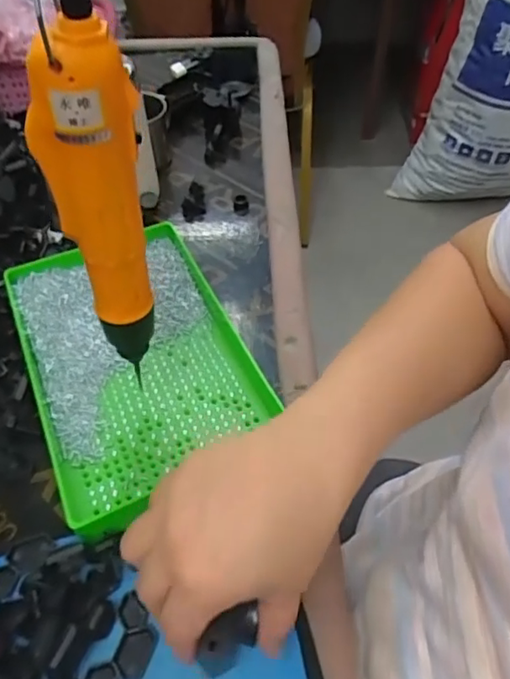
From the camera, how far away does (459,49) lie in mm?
1668

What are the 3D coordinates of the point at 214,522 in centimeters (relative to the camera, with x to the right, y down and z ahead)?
(-1.8, 8.1, 26.3)

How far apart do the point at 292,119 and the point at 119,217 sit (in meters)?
1.434

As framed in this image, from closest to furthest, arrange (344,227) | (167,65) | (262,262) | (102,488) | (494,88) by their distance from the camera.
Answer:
1. (102,488)
2. (262,262)
3. (167,65)
4. (494,88)
5. (344,227)

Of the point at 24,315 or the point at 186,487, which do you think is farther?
the point at 24,315

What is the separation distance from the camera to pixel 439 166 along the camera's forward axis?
1.791 m

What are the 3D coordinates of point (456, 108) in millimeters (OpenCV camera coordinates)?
(590, -676, 1598)

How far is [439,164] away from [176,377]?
5.293 feet

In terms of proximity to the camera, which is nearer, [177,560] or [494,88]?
[177,560]

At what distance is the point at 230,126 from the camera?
0.676 meters

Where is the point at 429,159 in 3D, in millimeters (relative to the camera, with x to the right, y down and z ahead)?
(576, -593, 1818)

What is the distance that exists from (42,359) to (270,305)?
0.188 m

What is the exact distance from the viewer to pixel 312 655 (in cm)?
31.7

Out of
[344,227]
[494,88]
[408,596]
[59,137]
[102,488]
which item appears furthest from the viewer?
[344,227]

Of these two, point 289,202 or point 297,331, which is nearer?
point 297,331

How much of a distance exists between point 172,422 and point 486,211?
186.1 cm

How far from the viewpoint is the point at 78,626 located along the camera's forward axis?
322 millimetres

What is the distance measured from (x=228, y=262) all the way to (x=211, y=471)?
293 millimetres

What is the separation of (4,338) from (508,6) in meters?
1.494

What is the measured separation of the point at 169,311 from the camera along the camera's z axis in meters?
0.476

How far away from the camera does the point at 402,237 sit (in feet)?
6.027

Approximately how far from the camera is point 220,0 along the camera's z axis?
111.5 cm

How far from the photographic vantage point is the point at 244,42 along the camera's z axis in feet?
2.814
